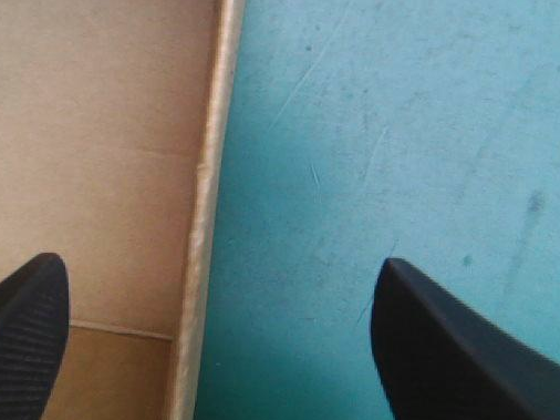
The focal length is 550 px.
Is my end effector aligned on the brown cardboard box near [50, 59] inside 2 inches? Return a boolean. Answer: false
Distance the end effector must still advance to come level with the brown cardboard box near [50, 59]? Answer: That'd be 0.138 metres.
